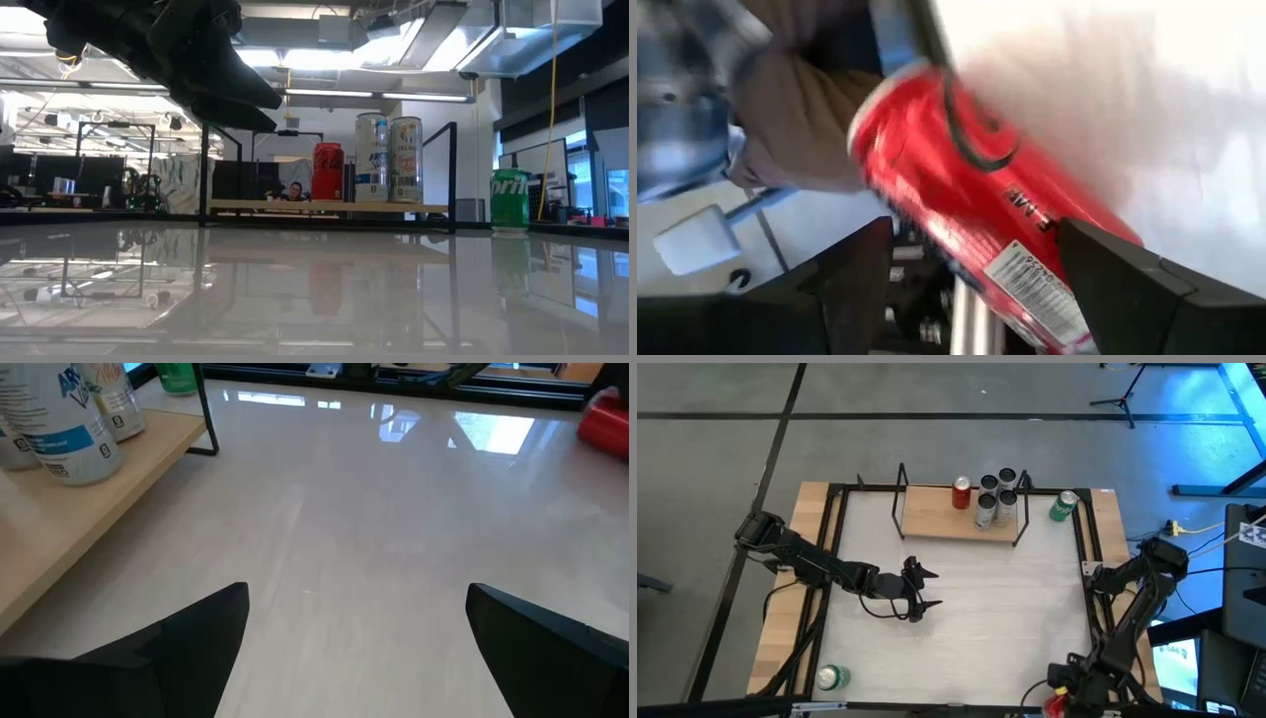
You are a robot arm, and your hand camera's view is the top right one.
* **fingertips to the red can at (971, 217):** 0.7 centimetres
